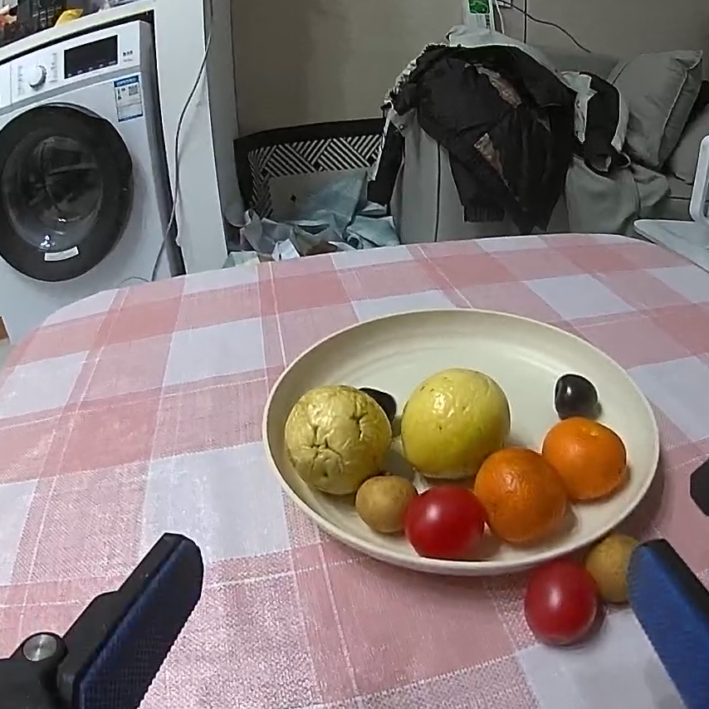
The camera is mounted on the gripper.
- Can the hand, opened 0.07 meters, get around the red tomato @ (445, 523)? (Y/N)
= Y
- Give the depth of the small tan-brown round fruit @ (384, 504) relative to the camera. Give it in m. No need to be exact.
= 0.20
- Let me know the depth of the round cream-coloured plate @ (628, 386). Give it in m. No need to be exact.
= 0.27
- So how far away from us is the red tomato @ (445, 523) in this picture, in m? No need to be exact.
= 0.19
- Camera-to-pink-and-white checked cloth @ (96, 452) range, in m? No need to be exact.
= 0.26
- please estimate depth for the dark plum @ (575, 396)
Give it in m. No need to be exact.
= 0.27
